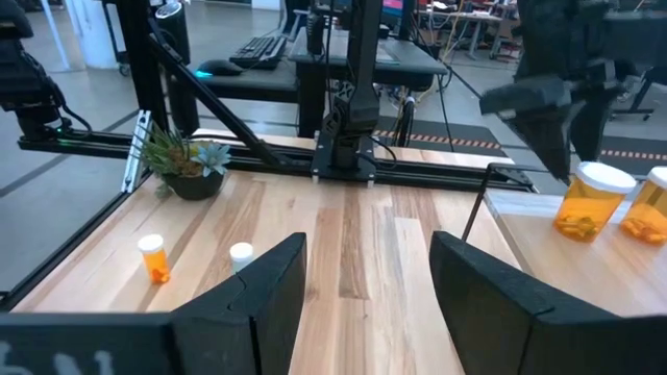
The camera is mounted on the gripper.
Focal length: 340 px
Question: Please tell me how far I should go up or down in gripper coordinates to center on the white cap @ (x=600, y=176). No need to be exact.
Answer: down: 4 centimeters

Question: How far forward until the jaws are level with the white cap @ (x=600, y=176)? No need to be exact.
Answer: 19 centimeters

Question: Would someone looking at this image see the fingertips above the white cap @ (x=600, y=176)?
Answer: no

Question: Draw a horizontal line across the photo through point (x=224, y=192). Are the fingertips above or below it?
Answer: below

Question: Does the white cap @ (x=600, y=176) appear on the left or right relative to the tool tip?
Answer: right

